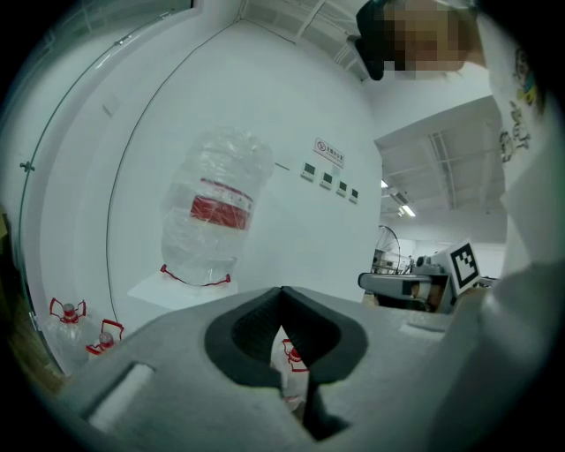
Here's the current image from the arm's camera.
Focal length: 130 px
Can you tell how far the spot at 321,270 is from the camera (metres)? 0.74
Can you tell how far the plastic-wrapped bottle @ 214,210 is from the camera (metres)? 0.30
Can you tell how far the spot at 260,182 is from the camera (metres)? 0.39
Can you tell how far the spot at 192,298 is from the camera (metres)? 0.28
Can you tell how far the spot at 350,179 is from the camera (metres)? 0.84
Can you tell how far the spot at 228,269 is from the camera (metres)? 0.38
